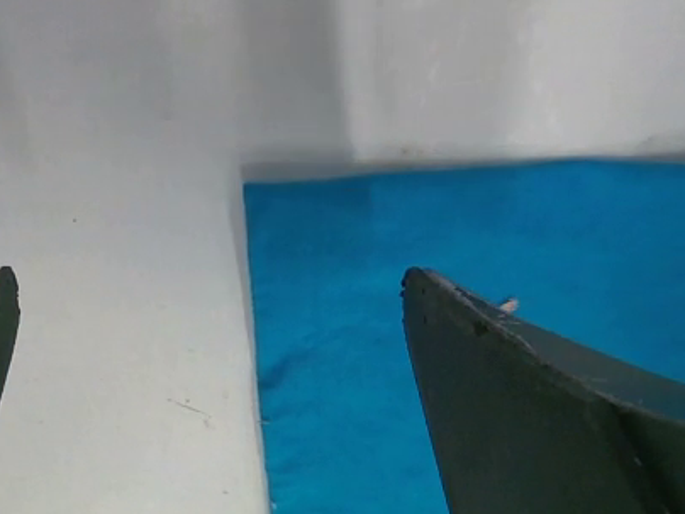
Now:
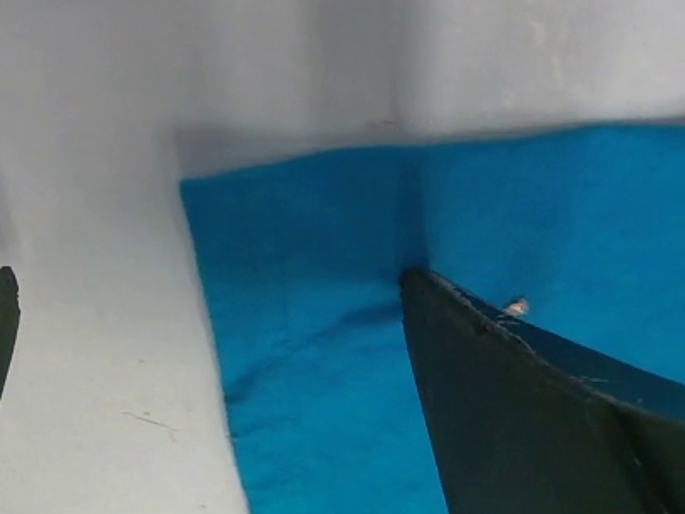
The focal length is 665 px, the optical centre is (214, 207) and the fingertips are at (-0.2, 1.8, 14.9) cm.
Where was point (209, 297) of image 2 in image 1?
[254, 293]
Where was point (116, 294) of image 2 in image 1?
[174, 289]
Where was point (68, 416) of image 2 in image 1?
[115, 401]
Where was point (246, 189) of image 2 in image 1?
[292, 197]
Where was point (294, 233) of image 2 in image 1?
[330, 238]
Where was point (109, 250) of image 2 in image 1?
[173, 250]
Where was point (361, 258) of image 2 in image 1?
[384, 261]
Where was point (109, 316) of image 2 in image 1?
[163, 309]
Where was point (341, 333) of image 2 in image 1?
[363, 327]
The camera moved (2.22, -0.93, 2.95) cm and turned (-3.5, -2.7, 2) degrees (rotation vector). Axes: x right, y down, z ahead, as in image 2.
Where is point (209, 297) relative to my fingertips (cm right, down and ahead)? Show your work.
Same point in image 1: (254, 293)
Lens distortion: small
Without the rotation = (254, 293) rotated by (3.5, 2.7, -2) degrees = (288, 250)
Disparity in x = 288 − 209 = 79 px
Pixels from centre = 288 − 214 = 74 px
Depth = (focal length × move right − pixels from centre × move ahead) / disparity = (665 × 2.22 − 74 × 2.95) / 79 = (1476.3 − 218.3) / 79 = 1258 / 79 = 15.9 cm
Right of the camera = (x − centre x) × depth / focal length = (209 − 214) × 15.9 / 665 = -0.1 cm
Down from the camera = (y − centre y) × depth / focal length = (297 − 207) × 15.9 / 665 = 2.2 cm
From the fingertips = (right, down, depth) − fingertips = (-0.1, 2.2, 15.9) − (-0.2, 1.8, 14.9) = (0.1, 0.4, 1.0) cm
Is that point where the fingertips would close? yes
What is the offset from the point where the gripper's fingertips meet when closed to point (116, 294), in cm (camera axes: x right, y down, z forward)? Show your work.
Same point in image 1: (174, 289)
Lens distortion: small
Without the rotation = (174, 289) rotated by (3.5, 2.7, -2) degrees = (208, 249)
Disparity in x = 208 − 116 = 92 px
Pixels from centre = 208 − 214 = -6 px
Depth = (focal length × move right − pixels from centre × move ahead) / disparity = (665 × 2.22 − (-6) × 2.95) / 92 = (1476.3 − (-17.7)) / 92 = 1494 / 92 = 16.2 cm
Right of the camera = (x − centre x) × depth / focal length = (116 − 214) × 16.2 / 665 = -2.4 cm
Down from the camera = (y − centre y) × depth / focal length = (294 − 207) × 16.2 / 665 = 2.1 cm
From the fingertips = (right, down, depth) − fingertips = (-2.4, 2.1, 16.2) − (-0.2, 1.8, 14.9) = (-2.2, 0.3, 1.3) cm
Is that point where the fingertips would close? maybe
